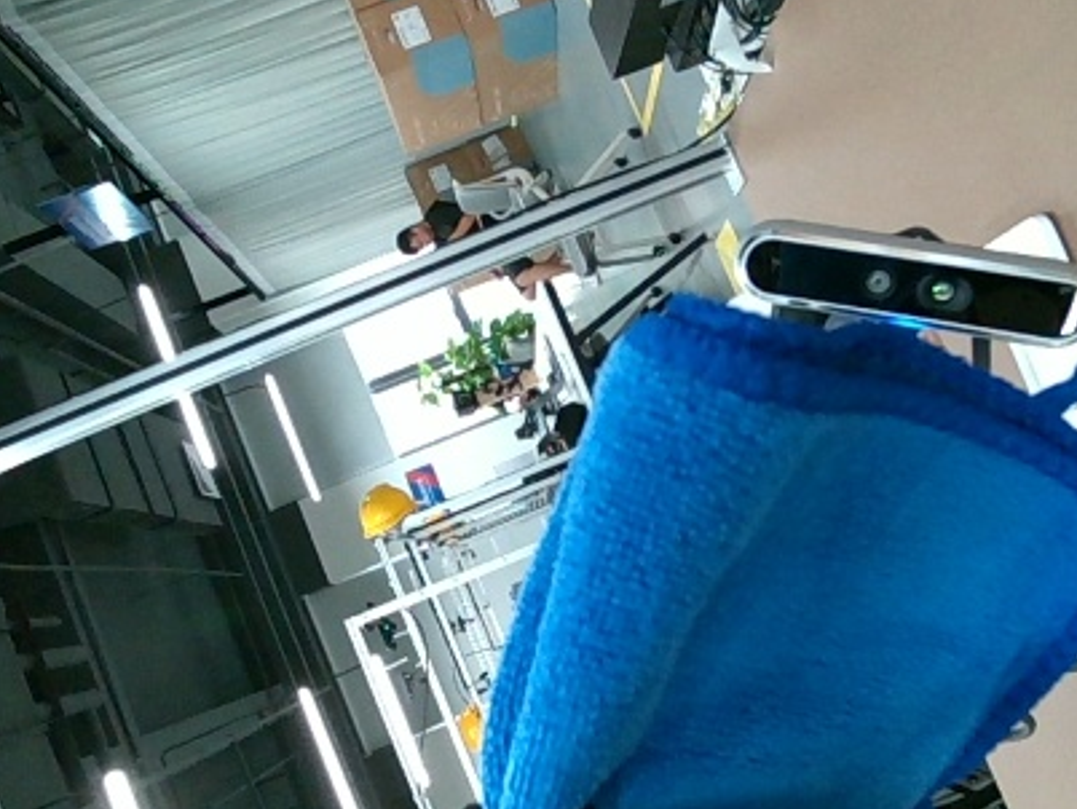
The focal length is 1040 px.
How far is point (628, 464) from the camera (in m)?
0.134
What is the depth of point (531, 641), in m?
0.149
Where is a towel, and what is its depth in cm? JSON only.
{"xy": [831, 553], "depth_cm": 14.7}
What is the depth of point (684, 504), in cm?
13.3
